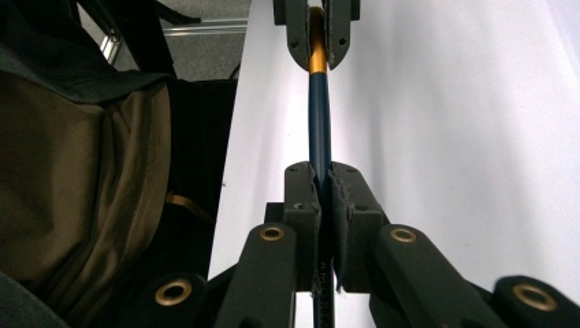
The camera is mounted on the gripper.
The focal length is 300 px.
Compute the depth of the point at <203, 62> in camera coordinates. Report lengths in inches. 44.1 inches.
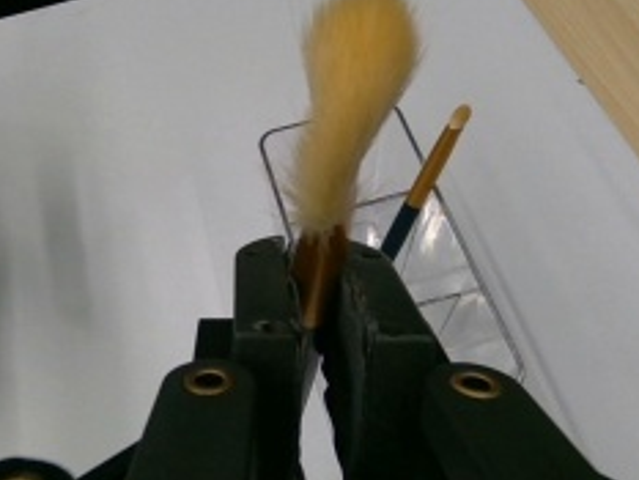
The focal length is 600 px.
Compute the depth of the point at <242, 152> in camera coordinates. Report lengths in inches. 14.8 inches.
